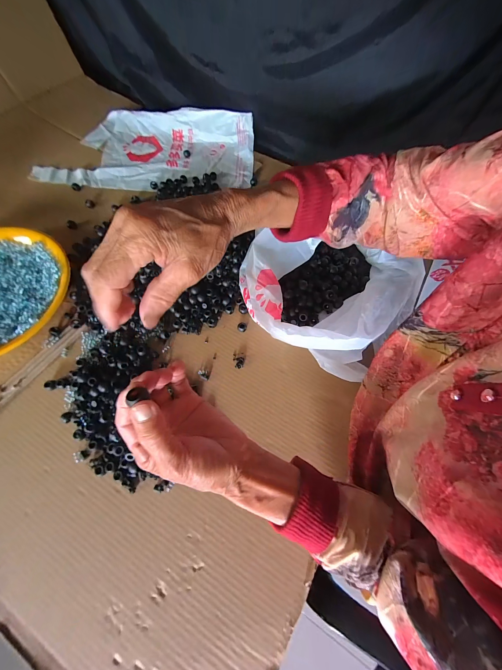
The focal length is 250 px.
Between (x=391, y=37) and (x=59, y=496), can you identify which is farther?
(x=391, y=37)

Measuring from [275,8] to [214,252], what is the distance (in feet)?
1.94

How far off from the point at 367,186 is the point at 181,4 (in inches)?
23.52

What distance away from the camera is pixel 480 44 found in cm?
34.1

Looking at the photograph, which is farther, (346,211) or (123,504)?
(123,504)

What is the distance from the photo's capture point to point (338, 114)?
472 millimetres

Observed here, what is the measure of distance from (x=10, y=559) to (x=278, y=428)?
347mm

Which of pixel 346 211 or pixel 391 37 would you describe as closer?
pixel 346 211

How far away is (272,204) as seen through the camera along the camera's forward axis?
20.5 cm

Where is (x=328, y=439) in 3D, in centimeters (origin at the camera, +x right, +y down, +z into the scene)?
(10.9, 14.7, 34.7)

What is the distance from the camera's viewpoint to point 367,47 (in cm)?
38.9

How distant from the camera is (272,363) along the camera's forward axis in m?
0.39

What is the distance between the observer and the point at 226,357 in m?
0.39

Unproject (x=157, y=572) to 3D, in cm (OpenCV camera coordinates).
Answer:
(-10.8, 27.4, 28.4)

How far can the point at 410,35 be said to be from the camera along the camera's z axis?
0.37 m

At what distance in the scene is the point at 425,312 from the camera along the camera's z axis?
267mm

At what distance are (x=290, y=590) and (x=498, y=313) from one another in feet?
1.19

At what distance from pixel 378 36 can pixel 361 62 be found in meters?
0.04

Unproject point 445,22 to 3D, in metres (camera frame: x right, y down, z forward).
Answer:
(0.271, -0.436, 0.343)

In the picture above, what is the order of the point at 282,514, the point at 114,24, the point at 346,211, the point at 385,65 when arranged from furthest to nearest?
the point at 114,24, the point at 385,65, the point at 346,211, the point at 282,514

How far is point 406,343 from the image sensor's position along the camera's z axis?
0.30 meters

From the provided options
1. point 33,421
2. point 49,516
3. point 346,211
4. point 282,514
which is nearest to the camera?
point 282,514

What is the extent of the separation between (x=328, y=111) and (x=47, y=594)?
84.1 centimetres
